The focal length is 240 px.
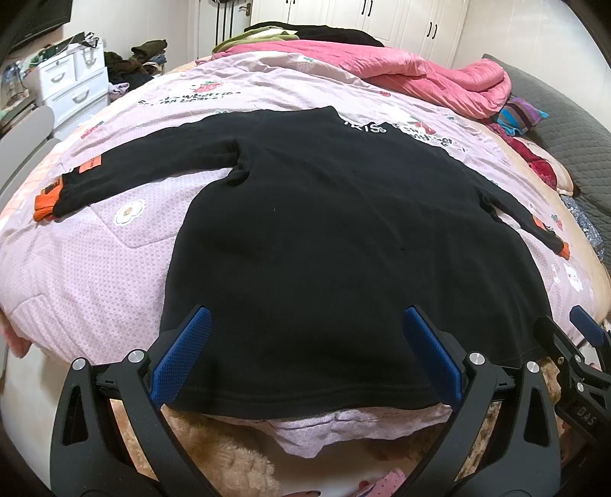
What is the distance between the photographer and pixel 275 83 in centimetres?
49.5

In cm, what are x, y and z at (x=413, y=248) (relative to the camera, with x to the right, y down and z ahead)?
(10.3, 0.5, 20.8)

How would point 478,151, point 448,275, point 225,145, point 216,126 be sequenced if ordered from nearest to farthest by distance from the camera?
1. point 448,275
2. point 225,145
3. point 216,126
4. point 478,151

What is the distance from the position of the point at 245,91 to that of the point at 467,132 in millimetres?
752

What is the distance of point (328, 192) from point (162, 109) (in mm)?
422

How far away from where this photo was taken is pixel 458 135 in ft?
1.857

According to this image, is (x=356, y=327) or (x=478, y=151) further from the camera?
(x=478, y=151)

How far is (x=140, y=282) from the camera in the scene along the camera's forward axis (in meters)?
0.153

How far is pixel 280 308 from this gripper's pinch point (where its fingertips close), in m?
0.032

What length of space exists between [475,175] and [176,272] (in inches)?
20.50

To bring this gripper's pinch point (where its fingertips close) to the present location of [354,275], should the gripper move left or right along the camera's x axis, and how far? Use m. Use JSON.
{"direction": "right", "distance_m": 0.038}

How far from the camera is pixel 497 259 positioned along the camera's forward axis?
0.693 ft

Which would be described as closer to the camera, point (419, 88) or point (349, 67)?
point (349, 67)

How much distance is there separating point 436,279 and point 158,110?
55.7 cm

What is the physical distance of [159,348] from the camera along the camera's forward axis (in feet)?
0.236

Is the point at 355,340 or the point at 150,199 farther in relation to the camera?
the point at 150,199

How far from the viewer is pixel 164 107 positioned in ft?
1.238

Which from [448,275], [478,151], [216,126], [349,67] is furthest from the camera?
[349,67]

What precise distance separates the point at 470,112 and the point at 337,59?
2.674 feet

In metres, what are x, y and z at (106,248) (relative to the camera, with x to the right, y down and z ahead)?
(-0.188, 0.005, 0.163)

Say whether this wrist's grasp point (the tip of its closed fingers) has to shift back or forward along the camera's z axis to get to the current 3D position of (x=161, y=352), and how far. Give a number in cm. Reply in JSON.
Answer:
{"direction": "back", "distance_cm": 6.1}

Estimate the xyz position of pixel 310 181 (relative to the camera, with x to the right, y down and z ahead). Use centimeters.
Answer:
(0.5, -6.8, 25.1)

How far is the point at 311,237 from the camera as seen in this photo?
195 millimetres

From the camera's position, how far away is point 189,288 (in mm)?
149

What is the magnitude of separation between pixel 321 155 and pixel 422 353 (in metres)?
0.264

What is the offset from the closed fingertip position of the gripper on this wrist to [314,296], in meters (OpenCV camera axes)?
(0.007, 0.003, 0.034)

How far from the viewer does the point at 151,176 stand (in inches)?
8.91
